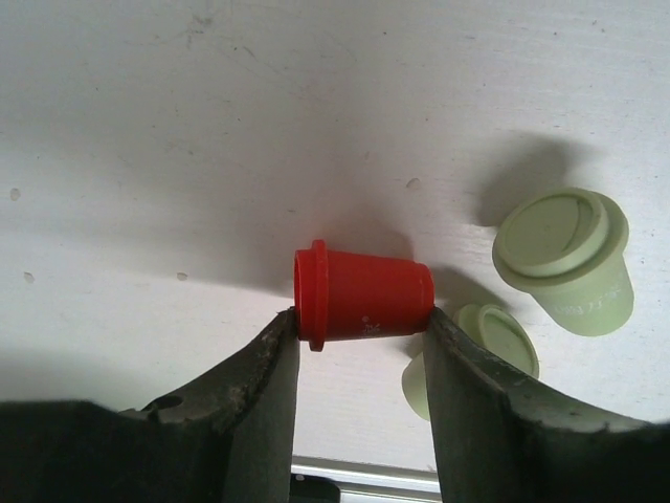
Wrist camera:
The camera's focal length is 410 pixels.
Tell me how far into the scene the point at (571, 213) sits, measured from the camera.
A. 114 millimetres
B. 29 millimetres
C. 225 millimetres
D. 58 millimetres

A

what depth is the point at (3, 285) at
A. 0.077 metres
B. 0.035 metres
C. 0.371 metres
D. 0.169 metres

D

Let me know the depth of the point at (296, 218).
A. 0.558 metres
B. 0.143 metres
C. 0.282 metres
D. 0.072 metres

B

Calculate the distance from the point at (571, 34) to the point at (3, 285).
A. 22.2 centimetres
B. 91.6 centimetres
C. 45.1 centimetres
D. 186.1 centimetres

A

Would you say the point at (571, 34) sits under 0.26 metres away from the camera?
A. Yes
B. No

A

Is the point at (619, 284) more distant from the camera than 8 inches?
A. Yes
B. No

B

